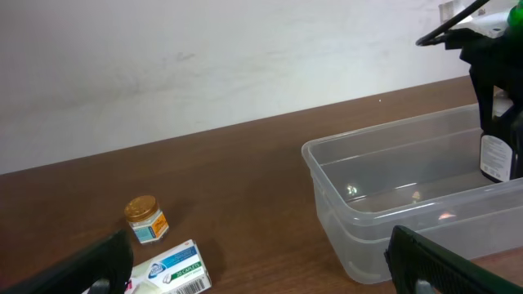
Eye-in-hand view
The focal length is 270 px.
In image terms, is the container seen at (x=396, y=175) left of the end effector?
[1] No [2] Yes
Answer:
1
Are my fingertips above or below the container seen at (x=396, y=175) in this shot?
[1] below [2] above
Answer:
1
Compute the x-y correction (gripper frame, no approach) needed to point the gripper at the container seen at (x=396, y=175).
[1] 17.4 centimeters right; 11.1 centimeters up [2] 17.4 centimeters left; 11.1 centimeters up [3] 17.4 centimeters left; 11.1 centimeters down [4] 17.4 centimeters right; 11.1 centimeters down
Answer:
4
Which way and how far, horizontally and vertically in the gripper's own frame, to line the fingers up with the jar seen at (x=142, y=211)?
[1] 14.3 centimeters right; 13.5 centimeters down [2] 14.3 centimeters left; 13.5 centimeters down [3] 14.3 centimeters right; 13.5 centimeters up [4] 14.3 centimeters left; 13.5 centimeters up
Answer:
2
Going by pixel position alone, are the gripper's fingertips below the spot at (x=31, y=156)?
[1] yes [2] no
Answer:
1
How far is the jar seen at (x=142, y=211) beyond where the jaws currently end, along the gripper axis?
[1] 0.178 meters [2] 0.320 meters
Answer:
1
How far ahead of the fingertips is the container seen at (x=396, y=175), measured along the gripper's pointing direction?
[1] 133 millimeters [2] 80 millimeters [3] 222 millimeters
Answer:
3
